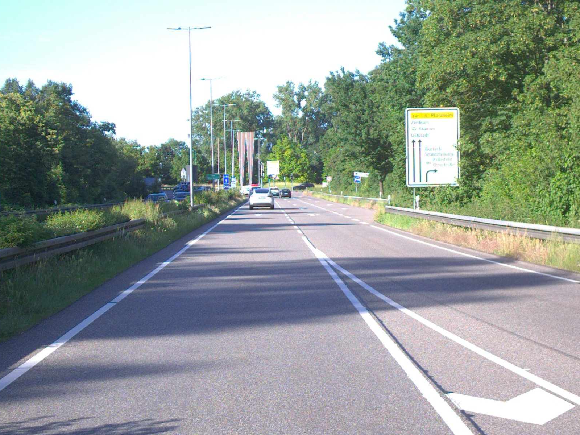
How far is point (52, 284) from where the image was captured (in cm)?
1750

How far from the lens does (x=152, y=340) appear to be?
1304cm

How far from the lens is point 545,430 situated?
27.3 feet

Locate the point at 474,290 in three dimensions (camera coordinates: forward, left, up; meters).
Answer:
(19.94, -2.95, -1.16)

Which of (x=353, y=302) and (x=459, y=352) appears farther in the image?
(x=353, y=302)

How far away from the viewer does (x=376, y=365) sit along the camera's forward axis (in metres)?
11.2

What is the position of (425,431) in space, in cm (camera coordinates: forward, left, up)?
(823, -89, -140)

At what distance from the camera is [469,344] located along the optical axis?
42.6ft

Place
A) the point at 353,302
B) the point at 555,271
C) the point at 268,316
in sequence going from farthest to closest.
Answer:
1. the point at 555,271
2. the point at 353,302
3. the point at 268,316

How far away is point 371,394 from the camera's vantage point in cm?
968

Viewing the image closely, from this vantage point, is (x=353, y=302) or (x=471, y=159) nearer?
(x=353, y=302)

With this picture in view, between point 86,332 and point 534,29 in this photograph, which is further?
point 534,29

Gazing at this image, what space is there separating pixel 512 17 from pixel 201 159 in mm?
23790

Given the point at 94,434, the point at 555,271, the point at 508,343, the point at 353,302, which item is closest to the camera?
the point at 94,434

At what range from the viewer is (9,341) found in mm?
12976

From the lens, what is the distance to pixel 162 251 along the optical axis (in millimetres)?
30689

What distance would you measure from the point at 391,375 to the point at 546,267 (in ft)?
50.9

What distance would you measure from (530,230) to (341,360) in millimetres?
18338

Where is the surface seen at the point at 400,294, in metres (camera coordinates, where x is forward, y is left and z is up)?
(19.05, -1.68, -1.17)

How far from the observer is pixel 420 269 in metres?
24.9

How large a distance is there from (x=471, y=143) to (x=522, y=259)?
23.7 meters

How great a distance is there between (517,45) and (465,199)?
7002mm

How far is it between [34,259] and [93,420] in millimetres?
10600
